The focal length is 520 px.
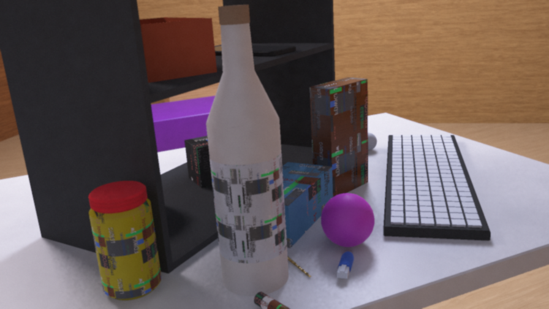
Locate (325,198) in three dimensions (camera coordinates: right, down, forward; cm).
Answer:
(7.3, 6.4, 75.0)

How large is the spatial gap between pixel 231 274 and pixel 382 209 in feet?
0.93

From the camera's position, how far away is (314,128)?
0.78m

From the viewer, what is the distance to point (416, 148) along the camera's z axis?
0.96m

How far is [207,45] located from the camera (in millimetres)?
670

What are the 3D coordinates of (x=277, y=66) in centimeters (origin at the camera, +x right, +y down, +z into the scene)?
(0.5, -17.3, 101.6)

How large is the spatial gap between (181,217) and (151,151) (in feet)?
0.66

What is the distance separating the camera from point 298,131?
3.399ft

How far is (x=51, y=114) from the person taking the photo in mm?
639

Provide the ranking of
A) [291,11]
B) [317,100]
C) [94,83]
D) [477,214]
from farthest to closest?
[291,11]
[317,100]
[477,214]
[94,83]

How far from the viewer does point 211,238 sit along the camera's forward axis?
0.68 m

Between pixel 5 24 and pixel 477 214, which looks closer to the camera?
pixel 5 24

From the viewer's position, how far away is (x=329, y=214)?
62.8 centimetres

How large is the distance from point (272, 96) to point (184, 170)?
0.24 meters

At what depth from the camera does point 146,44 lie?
0.62 meters

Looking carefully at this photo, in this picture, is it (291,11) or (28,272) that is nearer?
(28,272)

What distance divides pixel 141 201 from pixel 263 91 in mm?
173
